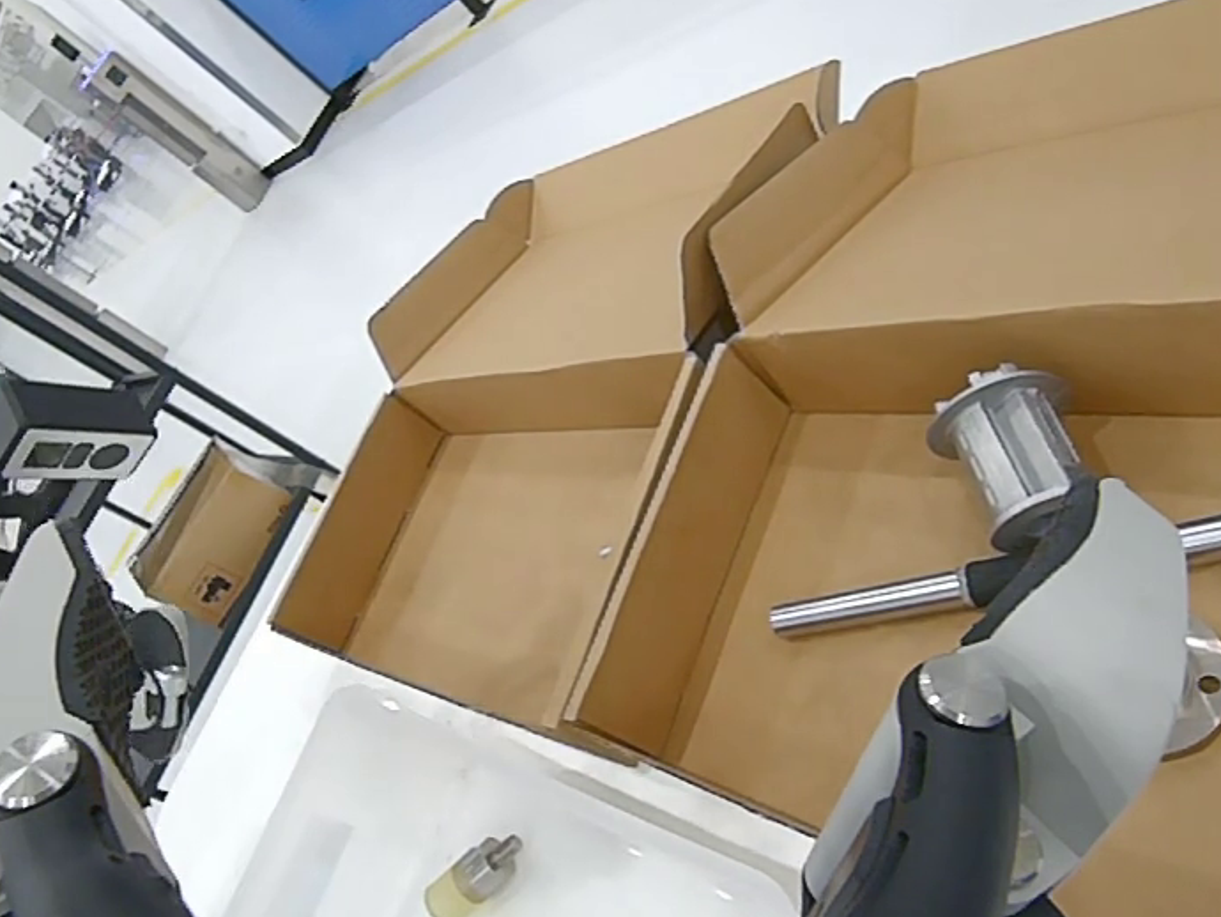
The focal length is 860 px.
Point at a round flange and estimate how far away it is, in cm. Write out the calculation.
Position in the image: (1207, 700)
Edge pixels: (1196, 747), (1217, 634)
Span in pixels = √((1217 − 1196)² + (747 − 634)²) = 115 px
Actual span ≈ 3.9 cm
Distance from the camera = focal length × actual span / span in pixels = 860 × 3.9 / 115 = 29.2 cm
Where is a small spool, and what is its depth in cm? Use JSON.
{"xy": [1004, 427], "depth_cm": 34.5}
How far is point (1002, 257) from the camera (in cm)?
39.2
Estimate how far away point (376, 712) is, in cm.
52.1
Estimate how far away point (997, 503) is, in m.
0.336
